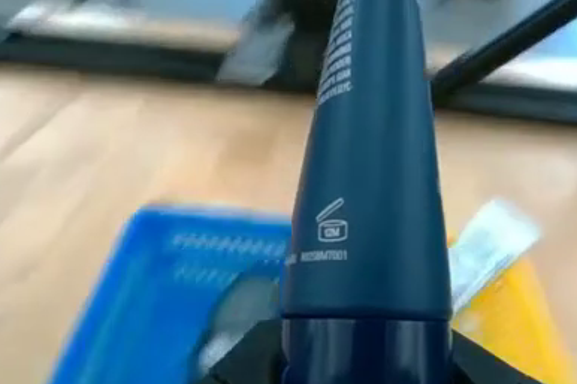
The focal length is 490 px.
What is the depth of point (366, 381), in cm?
7.4
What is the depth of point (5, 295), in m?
0.309
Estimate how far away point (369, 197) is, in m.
0.084
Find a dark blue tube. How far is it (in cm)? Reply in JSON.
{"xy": [365, 299], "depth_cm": 7.7}
